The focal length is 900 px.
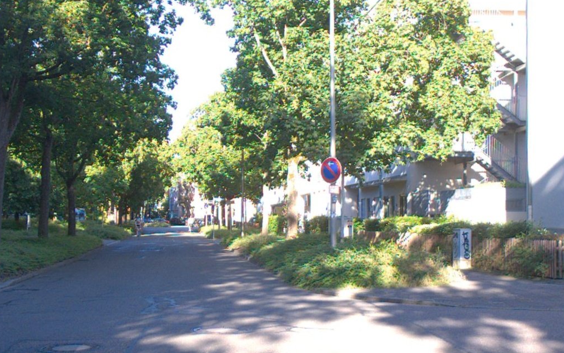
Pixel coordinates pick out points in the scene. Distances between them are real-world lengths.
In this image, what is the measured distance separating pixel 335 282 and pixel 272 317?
653 centimetres

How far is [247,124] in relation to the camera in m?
45.9

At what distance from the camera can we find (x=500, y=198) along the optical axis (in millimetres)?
37280

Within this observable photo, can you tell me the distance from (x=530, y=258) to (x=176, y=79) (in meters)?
20.9

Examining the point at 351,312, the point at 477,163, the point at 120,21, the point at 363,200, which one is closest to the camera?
the point at 351,312

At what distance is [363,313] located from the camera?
44.9 feet

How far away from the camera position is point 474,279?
19.7 metres

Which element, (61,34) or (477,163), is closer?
(61,34)

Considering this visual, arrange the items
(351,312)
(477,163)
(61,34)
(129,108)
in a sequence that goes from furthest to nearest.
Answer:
(477,163) > (129,108) > (61,34) > (351,312)

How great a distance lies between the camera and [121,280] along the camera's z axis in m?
20.8

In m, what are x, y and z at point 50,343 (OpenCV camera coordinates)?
(-2.73, 1.87, 10.40)

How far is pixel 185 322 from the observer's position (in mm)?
12388

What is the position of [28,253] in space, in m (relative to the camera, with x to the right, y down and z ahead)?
(-7.50, 2.15, 26.16)

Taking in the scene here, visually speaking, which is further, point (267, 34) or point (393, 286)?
point (267, 34)

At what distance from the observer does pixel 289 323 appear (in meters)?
12.3

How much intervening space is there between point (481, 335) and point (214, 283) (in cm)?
949

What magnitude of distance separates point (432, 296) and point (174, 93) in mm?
25131

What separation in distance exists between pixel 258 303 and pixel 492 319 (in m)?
4.12

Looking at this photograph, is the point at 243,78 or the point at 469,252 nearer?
the point at 469,252

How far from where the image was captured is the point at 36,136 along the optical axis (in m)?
40.8

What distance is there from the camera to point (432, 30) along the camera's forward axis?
33308 mm

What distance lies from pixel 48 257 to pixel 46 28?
8.50m

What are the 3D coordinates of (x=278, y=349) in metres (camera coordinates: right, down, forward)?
(-0.04, 1.82, 9.84)
